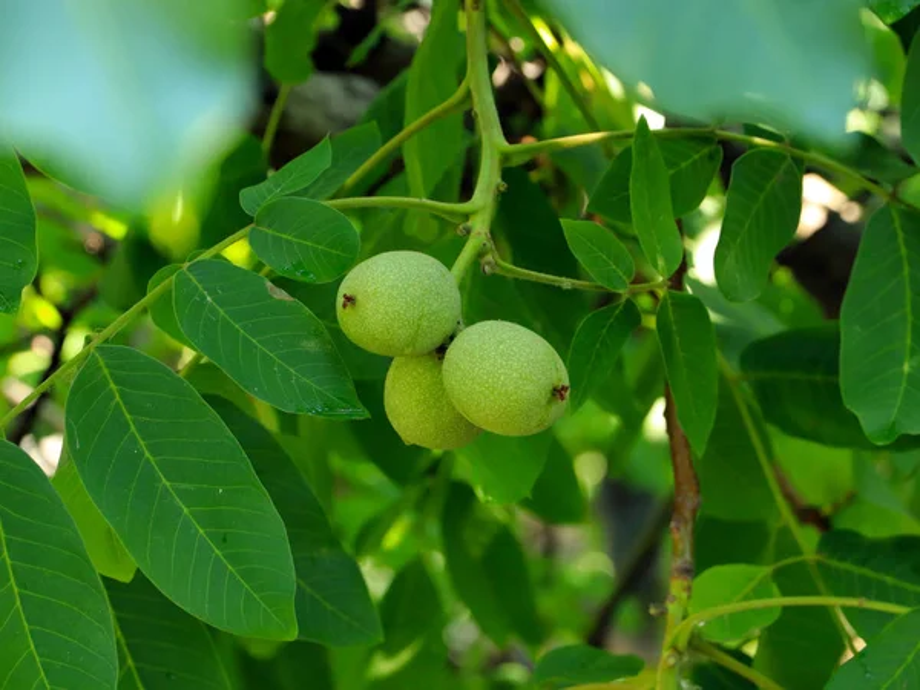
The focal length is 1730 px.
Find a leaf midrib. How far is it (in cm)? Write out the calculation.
Location: (175, 496)
Opposite edges: (92, 354), (282, 627)
Size in pixels = sqrt((282 - 92)**2 + (627 - 354)**2) = 333 px
True size ~ 12.1 cm
Depth = focal length * true size / size in pixels = 1730 * 12.1 / 333 = 62.9 cm
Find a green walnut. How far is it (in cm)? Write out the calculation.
Location: (399, 304)
Opposite edges: (336, 307), (459, 299)
Size in pixels = sqrt((459 - 336)**2 + (307 - 299)**2) = 123 px
True size ~ 4.6 cm
Depth = focal length * true size / size in pixels = 1730 * 4.6 / 123 = 64.7 cm
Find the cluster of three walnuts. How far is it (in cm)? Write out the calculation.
Location: (446, 356)
Opposite edges: (345, 276), (545, 427)
Size in pixels = sqrt((545 - 345)**2 + (427 - 276)**2) = 251 px
True size ~ 9.3 cm
Depth = focal length * true size / size in pixels = 1730 * 9.3 / 251 = 64.1 cm
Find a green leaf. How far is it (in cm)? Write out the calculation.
Location: (180, 492)
Opposite edges: (88, 361), (281, 637)
Size in pixels = sqrt((281 - 88)**2 + (637 - 361)**2) = 337 px
True size ~ 12.3 cm
Depth = focal length * true size / size in pixels = 1730 * 12.3 / 337 = 63.1 cm
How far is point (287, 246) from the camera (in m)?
0.673
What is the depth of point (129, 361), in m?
0.661
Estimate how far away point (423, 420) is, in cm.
66.4
